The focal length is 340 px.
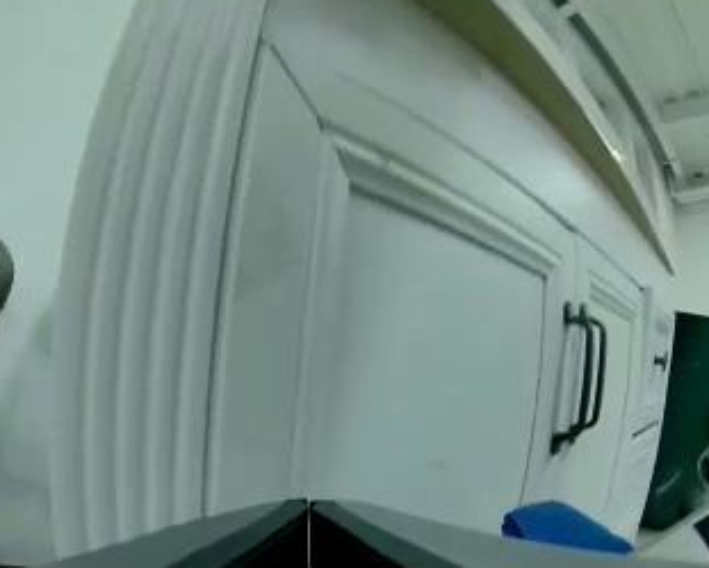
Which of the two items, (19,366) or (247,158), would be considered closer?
(247,158)

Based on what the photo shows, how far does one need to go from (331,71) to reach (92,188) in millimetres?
113

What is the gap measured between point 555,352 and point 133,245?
11.58 inches

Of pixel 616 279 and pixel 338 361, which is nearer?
pixel 338 361

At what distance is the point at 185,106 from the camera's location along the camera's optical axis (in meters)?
0.110

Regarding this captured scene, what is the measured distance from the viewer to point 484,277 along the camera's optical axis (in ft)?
0.690

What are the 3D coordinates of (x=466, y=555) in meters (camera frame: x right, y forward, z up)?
(0.026, 0.061, -0.059)

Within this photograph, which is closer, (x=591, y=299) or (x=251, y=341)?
(x=251, y=341)

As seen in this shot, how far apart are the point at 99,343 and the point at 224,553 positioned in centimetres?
7.1

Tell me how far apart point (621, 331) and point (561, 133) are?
0.868ft

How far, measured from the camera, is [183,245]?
0.105 metres

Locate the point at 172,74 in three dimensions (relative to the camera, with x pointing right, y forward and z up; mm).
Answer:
(-63, 107, 78)

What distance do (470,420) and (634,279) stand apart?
42.2 centimetres

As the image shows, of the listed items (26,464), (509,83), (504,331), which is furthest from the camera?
(26,464)

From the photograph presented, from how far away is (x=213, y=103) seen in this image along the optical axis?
0.116 metres

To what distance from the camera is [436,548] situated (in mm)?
65

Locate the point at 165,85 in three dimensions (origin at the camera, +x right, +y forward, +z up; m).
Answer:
(-0.065, 0.106, 0.073)

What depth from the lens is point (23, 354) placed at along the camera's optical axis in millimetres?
298

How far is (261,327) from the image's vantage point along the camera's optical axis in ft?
0.389

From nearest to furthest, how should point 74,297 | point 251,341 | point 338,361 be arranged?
point 74,297 < point 251,341 < point 338,361

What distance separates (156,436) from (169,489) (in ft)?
0.065

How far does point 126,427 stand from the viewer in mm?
88

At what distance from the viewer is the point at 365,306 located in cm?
15.3
